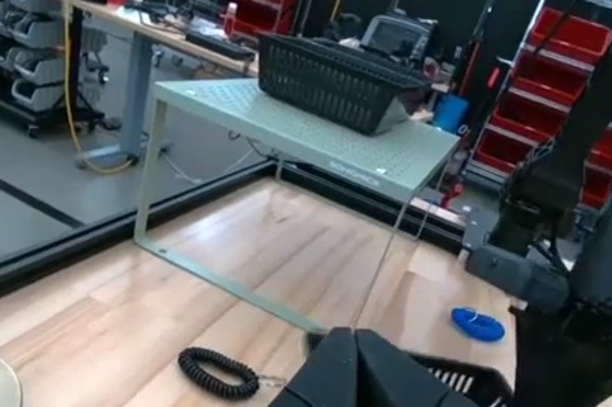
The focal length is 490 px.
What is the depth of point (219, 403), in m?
0.329
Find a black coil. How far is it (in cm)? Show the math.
Location: (234, 392)
Endpoints: (178, 357), (257, 391)
Apparent size = sqrt((257 - 178)^2 + (391 - 357)^2) = 86 px
Physical size: about 6.1 cm
Distance from the camera = focal length * physical size / apparent size = 490 * 6.1 / 86 = 34.8 cm
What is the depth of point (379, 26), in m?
2.733
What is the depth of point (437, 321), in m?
0.511
